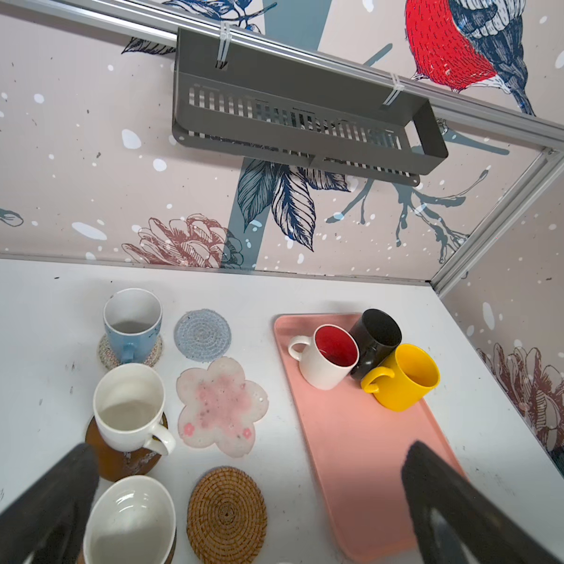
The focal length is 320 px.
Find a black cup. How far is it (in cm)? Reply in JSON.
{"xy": [386, 339], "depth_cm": 61.8}
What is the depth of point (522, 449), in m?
0.611
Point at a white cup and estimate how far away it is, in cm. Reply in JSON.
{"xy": [129, 396], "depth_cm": 43.3}
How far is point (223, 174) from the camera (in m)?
0.615
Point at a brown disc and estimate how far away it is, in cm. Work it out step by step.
Location: (226, 510)
Edge pixels: (187, 515), (266, 515)
Apparent size = 266 - 187 = 79 px
Real size ≈ 10.6 cm
Distance = focal length · real size / apparent size = 320 · 10.6 / 79 = 42.9 cm
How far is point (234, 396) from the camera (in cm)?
53.2
